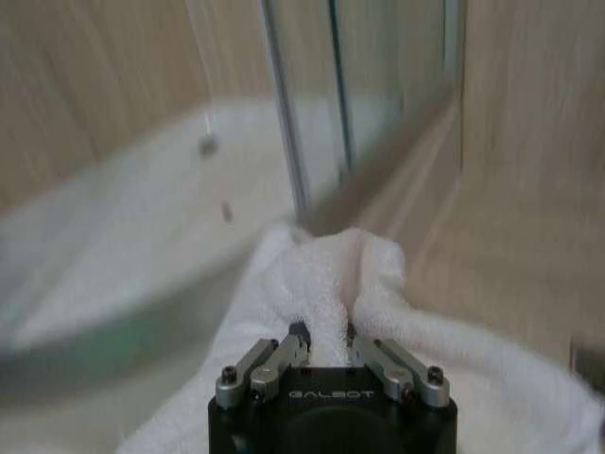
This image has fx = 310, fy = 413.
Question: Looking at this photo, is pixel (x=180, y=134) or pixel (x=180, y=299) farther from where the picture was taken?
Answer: It would be pixel (x=180, y=134).

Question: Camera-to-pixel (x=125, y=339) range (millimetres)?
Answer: Approximately 314 mm.

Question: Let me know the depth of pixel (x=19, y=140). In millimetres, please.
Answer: It's about 767 mm away.

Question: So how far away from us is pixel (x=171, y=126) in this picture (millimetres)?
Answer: Approximately 990 mm.

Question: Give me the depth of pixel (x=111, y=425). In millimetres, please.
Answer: Maybe 326 mm.

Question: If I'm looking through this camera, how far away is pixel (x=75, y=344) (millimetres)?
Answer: The depth is 305 mm.

